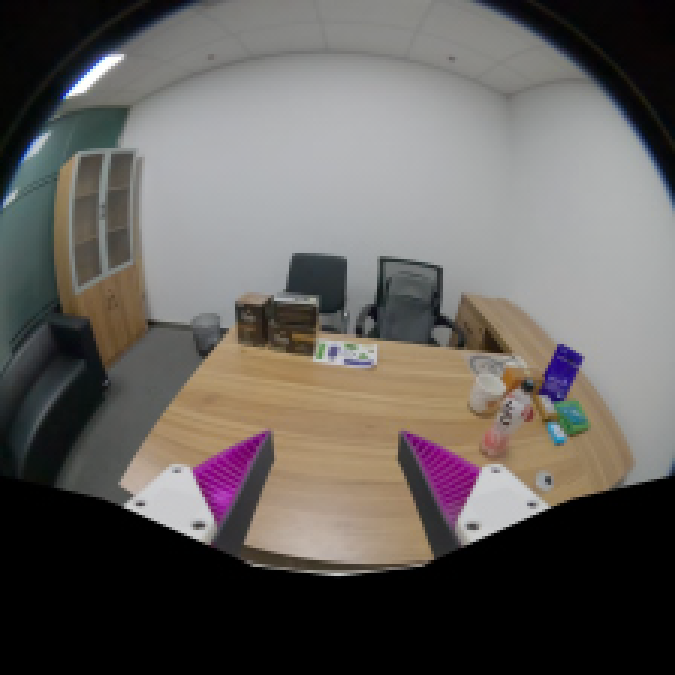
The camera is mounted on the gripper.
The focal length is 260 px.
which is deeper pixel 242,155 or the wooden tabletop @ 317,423 Pixel 242,155.
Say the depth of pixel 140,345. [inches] About 76 inches.
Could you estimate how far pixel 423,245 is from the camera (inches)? About 70 inches.
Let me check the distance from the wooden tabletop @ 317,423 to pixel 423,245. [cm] About 162 centimetres.
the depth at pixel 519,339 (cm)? About 107 centimetres.
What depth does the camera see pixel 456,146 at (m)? About 1.38 metres.
